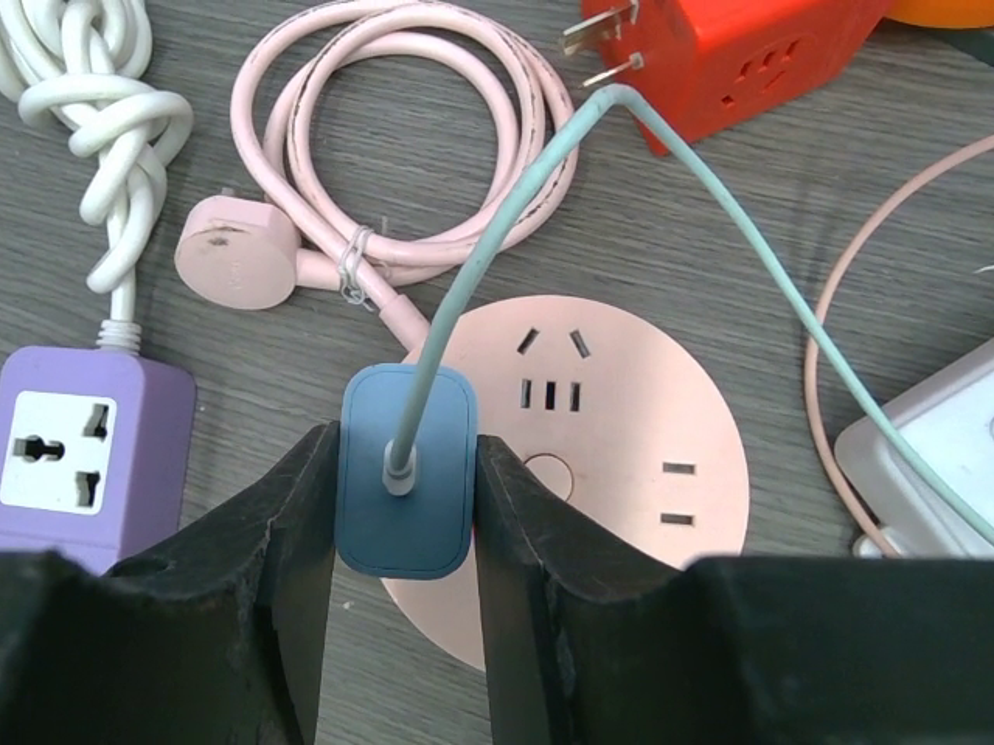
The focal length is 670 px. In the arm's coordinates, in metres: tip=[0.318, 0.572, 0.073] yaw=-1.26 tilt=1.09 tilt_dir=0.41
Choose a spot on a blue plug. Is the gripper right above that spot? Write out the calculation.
Blue plug: at (399, 534)
Going straight down, the gripper lands at: (406, 450)
Offset right in the picture ~ 0.003 m
Offset up in the picture ~ -0.018 m
Picture right, in the arm's axes = (cos(yaw), sin(yaw)) = (cos(-1.26), sin(-1.26)) = (0.306, -0.952)
Picture up, in the arm's axes = (-sin(yaw), cos(yaw)) = (0.952, 0.306)
Move = offset right * picture right + offset up * picture up = 0.003 * (0.306, -0.952) + (-0.018) * (0.952, 0.306) = (-0.016, -0.008) m
New position = tip + move = (0.318, 0.572) + (-0.016, -0.008) = (0.302, 0.564) m
Distance to move = sqrt((-0.016)**2 + (-0.008)**2) = 0.018 m
Lined up (within 0.02 m)? 0.018 < 0.02, so yes
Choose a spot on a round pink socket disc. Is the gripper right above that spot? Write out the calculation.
Round pink socket disc: at (601, 399)
Going straight down, the gripper lands at: (406, 450)
Offset right in the picture ~ 0.046 m
Offset up in the picture ~ 0.016 m
Picture right, in the arm's axes = (cos(yaw), sin(yaw)) = (cos(-1.26), sin(-1.26)) = (0.306, -0.952)
Picture up, in the arm's axes = (-sin(yaw), cos(yaw)) = (0.952, 0.306)
Move = offset right * picture right + offset up * picture up = 0.046 * (0.306, -0.952) + 0.016 * (0.952, 0.306) = (0.029, -0.039) m
New position = tip + move = (0.318, 0.572) + (0.029, -0.039) = (0.347, 0.533) m
Distance to move = sqrt(0.029**2 + (-0.039)**2) = 0.049 m
Lined up (within 0.02 m)? 0.049 >= 0.02, so no
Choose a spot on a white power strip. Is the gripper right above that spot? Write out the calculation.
White power strip: at (985, 418)
Going straight down, the gripper lands at: (406, 450)
Offset right in the picture ~ 0.135 m
Offset up in the picture ~ 0.009 m
Picture right, in the arm's axes = (cos(yaw), sin(yaw)) = (cos(-1.26), sin(-1.26)) = (0.306, -0.952)
Picture up, in the arm's axes = (-sin(yaw), cos(yaw)) = (0.952, 0.306)
Move = offset right * picture right + offset up * picture up = 0.135 * (0.306, -0.952) + 0.009 * (0.952, 0.306) = (0.050, -0.126) m
New position = tip + move = (0.318, 0.572) + (0.050, -0.126) = (0.368, 0.446) m
Distance to move = sqrt(0.050**2 + (-0.126)**2) = 0.136 m
Lined up (within 0.02 m)? 0.136 >= 0.02, so no
